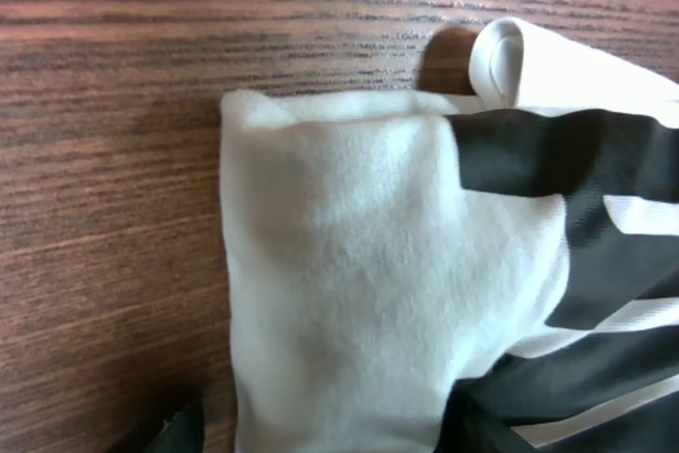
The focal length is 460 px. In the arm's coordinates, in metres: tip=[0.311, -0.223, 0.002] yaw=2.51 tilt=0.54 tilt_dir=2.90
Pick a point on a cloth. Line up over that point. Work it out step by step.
Cloth: at (417, 252)
Where the gripper would land: (321, 412)
Offset right in the picture ≈ 0.008 m
Offset up in the picture ≈ 0.038 m
Picture right, in the arm's axes = (cos(yaw), sin(yaw)) = (cos(2.51), sin(2.51)) = (-0.807, 0.590)
Picture up, in the arm's axes = (-sin(yaw), cos(yaw)) = (-0.590, -0.807)
Move = offset right × picture right + offset up × picture up = 0.008 × (-0.807, 0.590) + 0.038 × (-0.590, -0.807) = (-0.029, -0.026) m
Target = tip + move = (0.311, -0.223) + (-0.029, -0.026) = (0.282, -0.249) m
Length of the move = √((-0.029)² + (-0.026)²) = 0.039 m
Lined up before moving (within 0.02 m)? 0.039 ≥ 0.02, so no
